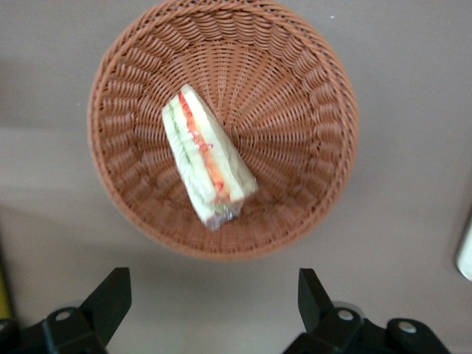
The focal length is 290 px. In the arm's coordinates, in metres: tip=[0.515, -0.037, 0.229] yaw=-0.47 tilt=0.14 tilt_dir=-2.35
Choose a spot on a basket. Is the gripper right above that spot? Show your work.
Basket: at (271, 79)
Going straight down, the gripper lands at: (228, 205)
Gap right in the image: about 0.044 m
Gap up in the image: about 0.111 m
Image right, in the arm's axes = (cos(yaw), sin(yaw)) = (cos(-0.47), sin(-0.47)) = (0.892, -0.453)
Image up, in the arm's axes = (-sin(yaw), cos(yaw)) = (0.453, 0.892)
Move = gap right * image right + gap up * image up = 0.044 * (0.892, -0.453) + 0.111 * (0.453, 0.892) = (0.090, 0.079) m
New position = tip + move = (0.515, -0.037) + (0.090, 0.079) = (0.605, 0.042) m
Length of the move = sqrt(0.090^2 + 0.079^2) = 0.120 m
Lined up (within 0.02 m)? 0.120 >= 0.02, so no
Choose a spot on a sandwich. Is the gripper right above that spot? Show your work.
Sandwich: at (218, 181)
Going straight down, the gripper lands at: (228, 205)
Gap right in the image: about -0.009 m
Gap up in the image: about 0.020 m
Image right, in the arm's axes = (cos(yaw), sin(yaw)) = (cos(-0.47), sin(-0.47)) = (0.892, -0.453)
Image up, in the arm's axes = (-sin(yaw), cos(yaw)) = (0.453, 0.892)
Move = gap right * image right + gap up * image up = -0.009 * (0.892, -0.453) + 0.020 * (0.453, 0.892) = (0.001, 0.022) m
New position = tip + move = (0.515, -0.037) + (0.001, 0.022) = (0.516, -0.015) m
Length of the move = sqrt(0.001^2 + 0.022^2) = 0.022 m
Lined up (within 0.02 m)? 0.022 >= 0.02, so no
